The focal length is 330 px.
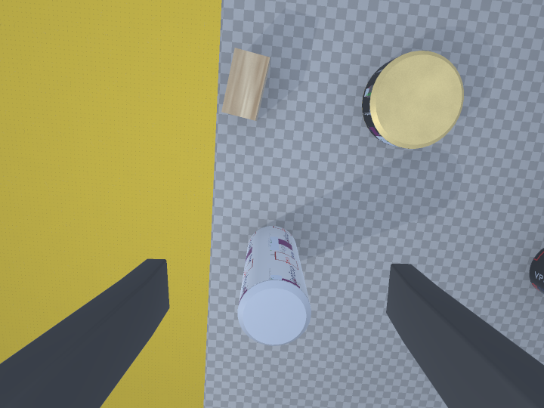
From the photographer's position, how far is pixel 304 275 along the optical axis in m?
0.373

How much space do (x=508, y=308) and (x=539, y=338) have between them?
60 millimetres

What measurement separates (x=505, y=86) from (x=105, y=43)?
3.822 feet

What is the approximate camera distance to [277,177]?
1.135 feet

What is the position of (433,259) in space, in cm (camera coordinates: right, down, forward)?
(18.0, 6.2, 37.0)

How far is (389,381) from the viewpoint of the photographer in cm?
40.8

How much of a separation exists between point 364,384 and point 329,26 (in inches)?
15.97

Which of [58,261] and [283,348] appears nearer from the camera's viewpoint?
[283,348]

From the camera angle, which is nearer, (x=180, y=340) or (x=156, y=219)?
(x=156, y=219)

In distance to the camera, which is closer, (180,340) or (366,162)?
(366,162)

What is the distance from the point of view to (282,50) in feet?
1.038

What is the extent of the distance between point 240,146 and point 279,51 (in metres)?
0.098

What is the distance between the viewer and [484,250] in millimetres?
369

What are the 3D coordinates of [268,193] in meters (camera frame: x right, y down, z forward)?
(-0.004, -0.012, 0.350)

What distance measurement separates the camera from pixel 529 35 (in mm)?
316

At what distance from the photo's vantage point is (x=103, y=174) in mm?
1192

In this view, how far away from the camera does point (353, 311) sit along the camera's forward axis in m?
0.385
